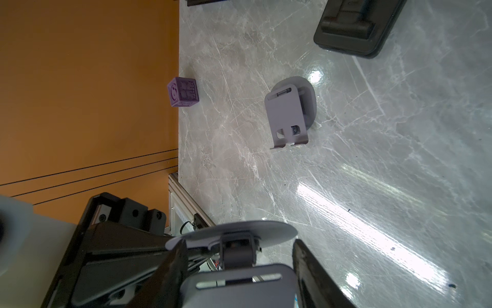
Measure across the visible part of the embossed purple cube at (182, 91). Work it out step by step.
True span ≈ 7.4 cm
Opposite edges: (168, 94), (197, 89)
Span in pixels = √((197 - 168)² + (94 - 89)²) = 29 px
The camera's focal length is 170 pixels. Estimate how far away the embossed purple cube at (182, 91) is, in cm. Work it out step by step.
Depth = focal length × true span / span in pixels = 170 × 7.4 / 29 = 43.4 cm
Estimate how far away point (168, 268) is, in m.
0.069
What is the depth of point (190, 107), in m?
0.496
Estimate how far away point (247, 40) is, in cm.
31.3
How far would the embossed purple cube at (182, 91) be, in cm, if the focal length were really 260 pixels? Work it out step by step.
Depth = focal length × true span / span in pixels = 260 × 7.4 / 29 = 66.3 cm
